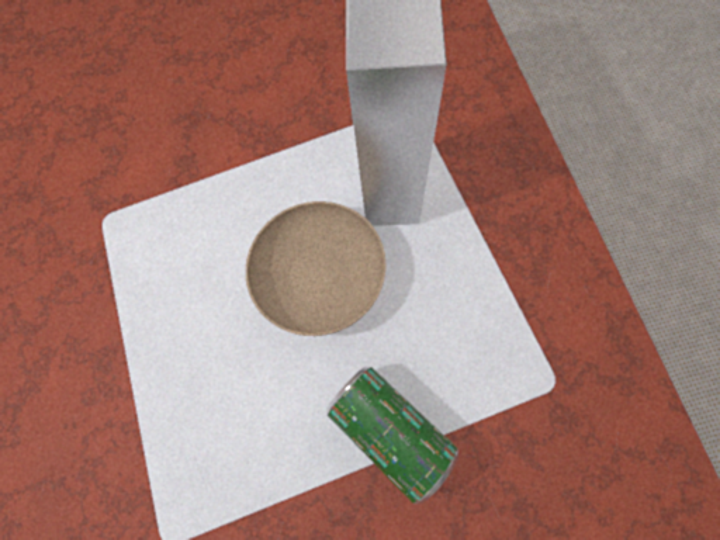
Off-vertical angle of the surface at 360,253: 60 degrees
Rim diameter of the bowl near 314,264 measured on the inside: 152 mm
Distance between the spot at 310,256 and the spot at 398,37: 278 mm
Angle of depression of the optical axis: 72 degrees
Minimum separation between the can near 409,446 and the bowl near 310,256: 44 mm
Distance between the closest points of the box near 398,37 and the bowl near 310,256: 6 mm
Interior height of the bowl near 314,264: 39 mm
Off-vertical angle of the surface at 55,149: 90 degrees
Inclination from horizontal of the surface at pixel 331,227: 34 degrees
